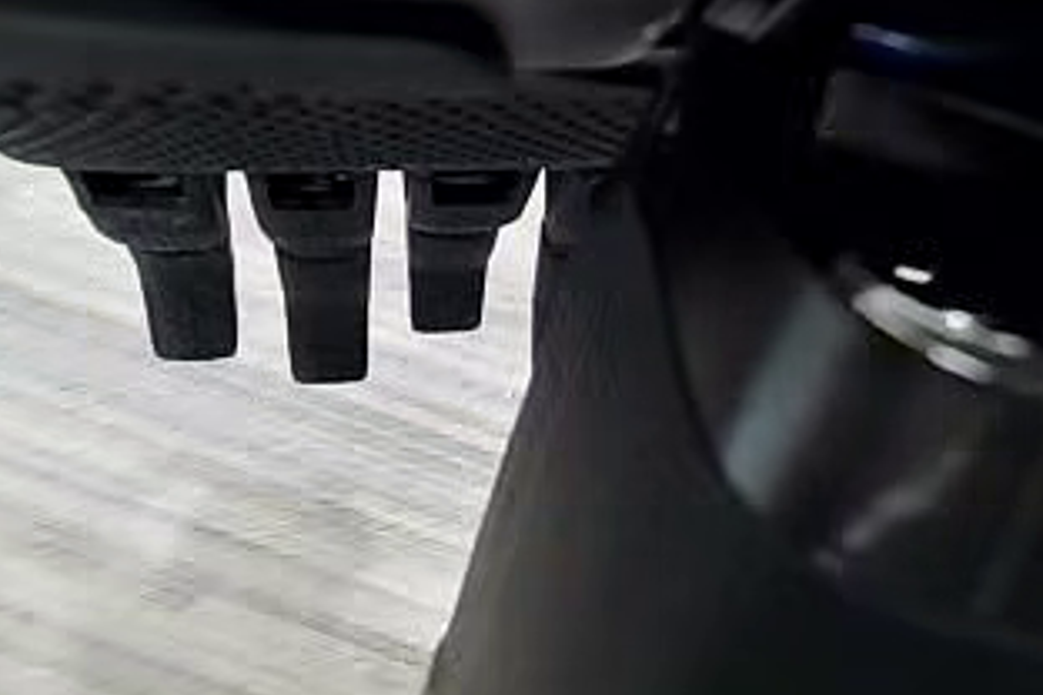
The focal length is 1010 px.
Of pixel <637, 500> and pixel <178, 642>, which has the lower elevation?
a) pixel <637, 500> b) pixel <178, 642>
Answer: b
